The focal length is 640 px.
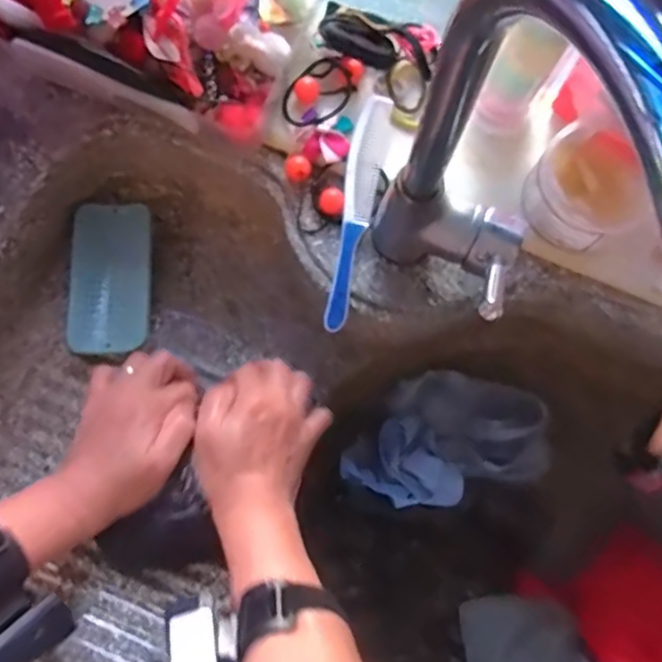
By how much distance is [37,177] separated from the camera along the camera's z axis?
1.680 ft

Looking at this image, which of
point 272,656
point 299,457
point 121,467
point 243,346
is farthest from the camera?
point 243,346

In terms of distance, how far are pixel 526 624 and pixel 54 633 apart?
0.397 metres

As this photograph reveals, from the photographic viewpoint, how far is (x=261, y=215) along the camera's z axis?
0.601 meters

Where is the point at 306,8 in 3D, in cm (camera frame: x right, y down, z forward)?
(-1.9, -25.0, 49.3)

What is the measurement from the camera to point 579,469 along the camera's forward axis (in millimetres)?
639

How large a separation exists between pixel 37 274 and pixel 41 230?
4.2 centimetres

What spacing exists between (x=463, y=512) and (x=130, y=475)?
0.323 metres

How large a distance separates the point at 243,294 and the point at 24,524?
274 millimetres

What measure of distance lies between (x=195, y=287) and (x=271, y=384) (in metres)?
0.147

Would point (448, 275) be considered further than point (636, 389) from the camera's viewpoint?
No

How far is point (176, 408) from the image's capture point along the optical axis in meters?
0.481

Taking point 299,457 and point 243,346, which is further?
point 243,346

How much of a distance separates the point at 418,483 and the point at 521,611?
0.482 feet

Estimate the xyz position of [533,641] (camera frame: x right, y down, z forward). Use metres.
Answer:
(0.179, 0.274, 0.568)

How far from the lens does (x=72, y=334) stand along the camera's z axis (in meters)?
0.536

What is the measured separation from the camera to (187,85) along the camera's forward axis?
18.38 inches

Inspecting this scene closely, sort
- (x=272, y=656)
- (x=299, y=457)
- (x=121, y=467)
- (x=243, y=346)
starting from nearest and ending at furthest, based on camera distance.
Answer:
(x=272, y=656) → (x=121, y=467) → (x=299, y=457) → (x=243, y=346)

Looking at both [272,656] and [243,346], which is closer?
[272,656]

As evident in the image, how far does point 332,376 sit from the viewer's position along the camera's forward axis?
1.923ft

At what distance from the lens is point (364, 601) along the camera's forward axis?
1.933ft

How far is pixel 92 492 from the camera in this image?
1.424 ft

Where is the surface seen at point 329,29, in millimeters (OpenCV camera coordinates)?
(-1, -228, 481)
